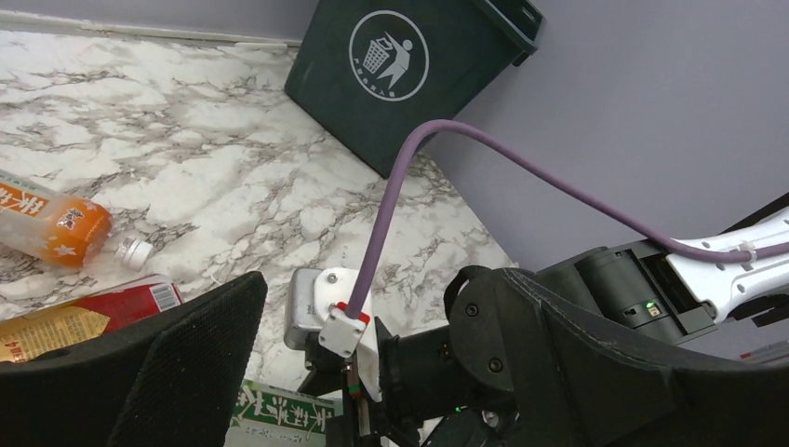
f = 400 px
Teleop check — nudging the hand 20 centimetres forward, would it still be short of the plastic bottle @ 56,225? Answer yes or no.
No.

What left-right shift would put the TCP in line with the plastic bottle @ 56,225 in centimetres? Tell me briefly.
I'd say 28.8 centimetres to the left.

